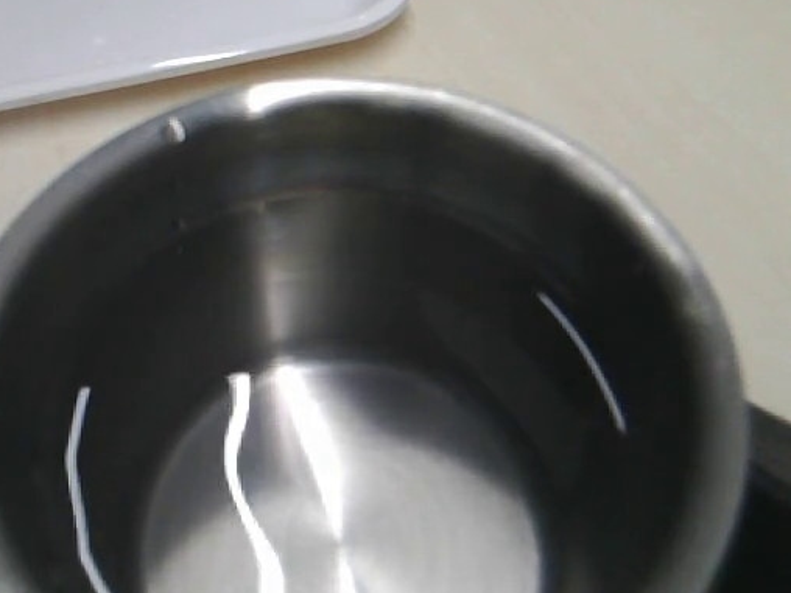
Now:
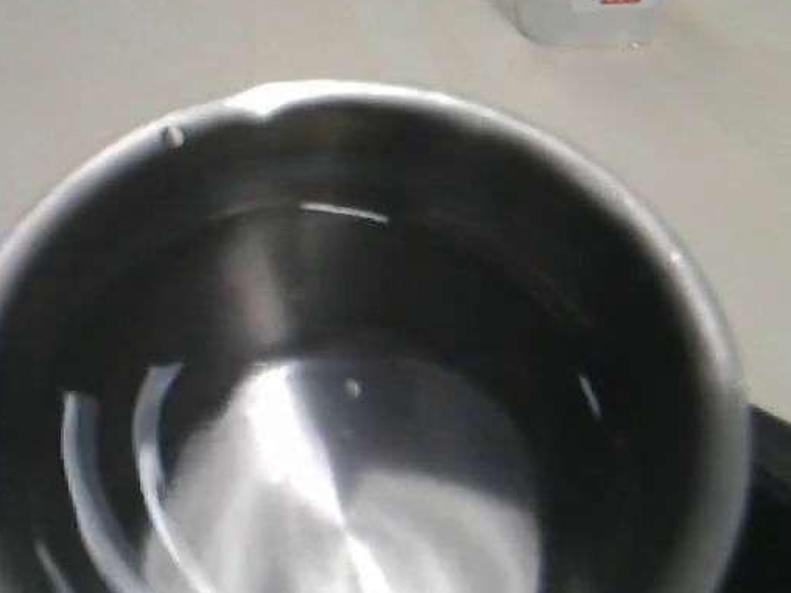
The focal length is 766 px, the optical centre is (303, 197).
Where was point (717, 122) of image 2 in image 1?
out of view
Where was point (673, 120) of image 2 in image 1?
out of view
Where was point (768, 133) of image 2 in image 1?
out of view
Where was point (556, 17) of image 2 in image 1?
out of view
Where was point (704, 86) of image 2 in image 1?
out of view
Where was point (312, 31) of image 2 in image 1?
out of view
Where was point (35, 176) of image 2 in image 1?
out of view
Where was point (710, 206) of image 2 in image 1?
out of view
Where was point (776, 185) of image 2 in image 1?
out of view
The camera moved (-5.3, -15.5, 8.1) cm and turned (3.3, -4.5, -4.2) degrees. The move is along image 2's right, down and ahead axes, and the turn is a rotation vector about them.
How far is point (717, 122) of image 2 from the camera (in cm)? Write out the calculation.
Match in image 1: out of view, so can't triangulate
Depth by eye ≈ 31.7 cm
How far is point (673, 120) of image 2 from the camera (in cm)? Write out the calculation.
Match in image 1: out of view, so can't triangulate
Depth by eye ≈ 31.9 cm
